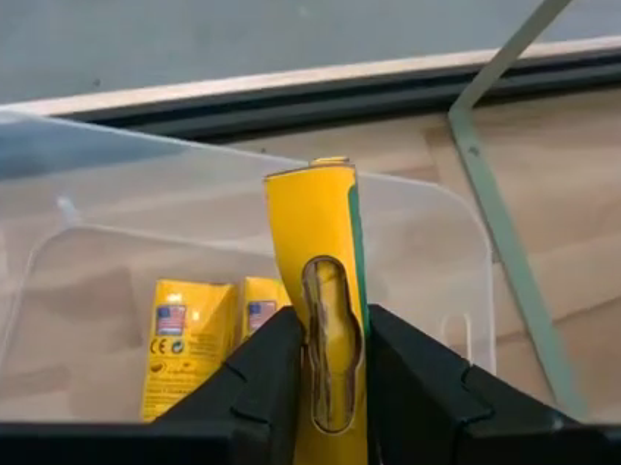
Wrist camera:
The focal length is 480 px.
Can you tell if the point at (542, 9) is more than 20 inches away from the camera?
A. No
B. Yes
A
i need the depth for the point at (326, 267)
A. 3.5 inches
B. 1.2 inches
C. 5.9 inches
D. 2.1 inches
A
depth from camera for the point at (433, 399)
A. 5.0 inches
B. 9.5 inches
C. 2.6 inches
C
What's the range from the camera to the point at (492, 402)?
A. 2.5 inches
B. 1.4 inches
A
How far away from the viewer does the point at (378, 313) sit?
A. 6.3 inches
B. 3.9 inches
B
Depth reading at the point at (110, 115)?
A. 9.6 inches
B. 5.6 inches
A
